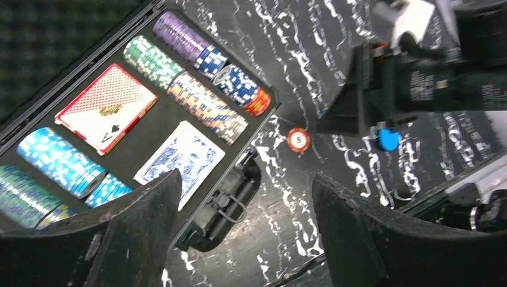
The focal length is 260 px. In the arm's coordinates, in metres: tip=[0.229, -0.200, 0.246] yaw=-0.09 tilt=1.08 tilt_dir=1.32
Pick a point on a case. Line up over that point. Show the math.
Case: at (224, 194)
Spot straight below the gripper: (205, 184)
Offset right in the image ≈ 0.029 m
Offset up in the image ≈ -0.011 m
Image right, in the arm's axes = (cos(yaw), sin(yaw)) = (cos(-0.09), sin(-0.09)) = (0.996, -0.090)
Image up, in the arm's axes = (-sin(yaw), cos(yaw)) = (0.090, 0.996)
Move = offset right × image right + offset up × image up = 0.029 × (0.996, -0.090) + (-0.011) × (0.090, 0.996) = (0.028, -0.014) m
Goal = tip + move = (0.229, -0.200) + (0.028, -0.014) = (0.257, -0.214) m
Distance to move = √(0.028² + (-0.014)²) = 0.031 m
Lined up to begin with (within 0.02 m)? 0.031 ≥ 0.02, so no
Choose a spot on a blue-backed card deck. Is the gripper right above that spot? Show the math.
Blue-backed card deck: at (187, 152)
Spot straight below the gripper: (205, 184)
Offset right in the image ≈ -0.024 m
Offset up in the image ≈ 0.038 m
Image right, in the arm's axes = (cos(yaw), sin(yaw)) = (cos(-0.09), sin(-0.09)) = (0.996, -0.090)
Image up, in the arm's axes = (-sin(yaw), cos(yaw)) = (0.090, 0.996)
Move = offset right × image right + offset up × image up = -0.024 × (0.996, -0.090) + 0.038 × (0.090, 0.996) = (-0.020, 0.040) m
Goal = tip + move = (0.229, -0.200) + (-0.020, 0.040) = (0.209, -0.160) m
Distance to move = √((-0.020)² + 0.040²) = 0.045 m
Lined up (within 0.02 m)? 0.045 ≥ 0.02, so no
